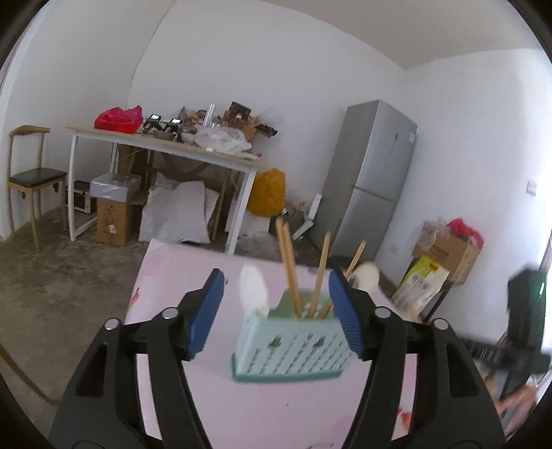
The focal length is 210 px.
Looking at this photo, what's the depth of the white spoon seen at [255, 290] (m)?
0.207 m
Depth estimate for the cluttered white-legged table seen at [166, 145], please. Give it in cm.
83.5 cm
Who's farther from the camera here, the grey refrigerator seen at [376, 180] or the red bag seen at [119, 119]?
the grey refrigerator
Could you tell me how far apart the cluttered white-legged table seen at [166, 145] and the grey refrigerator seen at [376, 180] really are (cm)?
173.0 cm
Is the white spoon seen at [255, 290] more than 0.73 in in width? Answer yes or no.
yes
